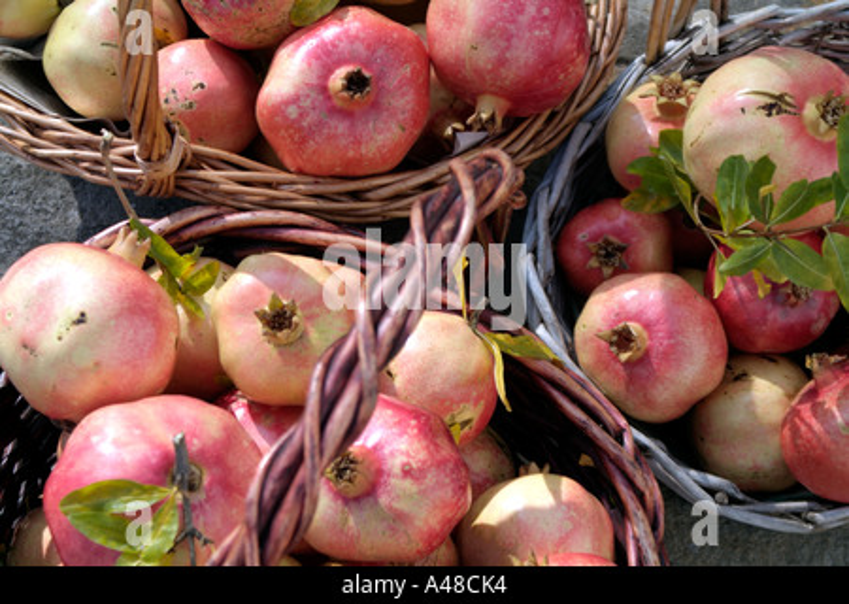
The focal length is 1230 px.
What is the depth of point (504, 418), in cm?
71.3
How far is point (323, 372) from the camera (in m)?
0.480
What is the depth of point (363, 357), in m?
0.474
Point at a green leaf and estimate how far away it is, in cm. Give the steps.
Position in the image: (110, 510)
Opposite edges: (68, 520), (172, 493)
Size in the image = sqrt((172 - 68)^2 + (520 - 493)^2) = 107 px
Actual size: about 4.5 cm
Distance = focal length * actual size / size in the image = 1230 * 4.5 / 107 = 51.7 cm
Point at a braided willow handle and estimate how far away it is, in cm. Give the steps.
Position in the image: (363, 365)
Opposite edges: (234, 565), (495, 150)
Size in the image = sqrt((495 - 234)^2 + (565 - 150)^2) = 490 px
Actual size: about 19.0 cm
Distance = focal length * actual size / size in the image = 1230 * 19.0 / 490 = 47.7 cm
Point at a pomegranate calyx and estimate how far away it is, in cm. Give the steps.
Position in the image: (672, 95)
Opposite edges: (642, 97), (699, 87)
Size in the image = sqrt((699 - 642)^2 + (97 - 87)^2) = 58 px
Actual size: about 3.4 cm
Distance = focal length * actual size / size in the image = 1230 * 3.4 / 58 = 72.1 cm
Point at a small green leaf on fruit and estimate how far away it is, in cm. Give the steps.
Position in the image: (802, 265)
Opposite edges: (776, 244), (832, 287)
Size in the image = sqrt((832 - 776)^2 + (287 - 244)^2) = 71 px
Actual size: about 3.7 cm
Distance = focal length * actual size / size in the image = 1230 * 3.7 / 71 = 64.1 cm
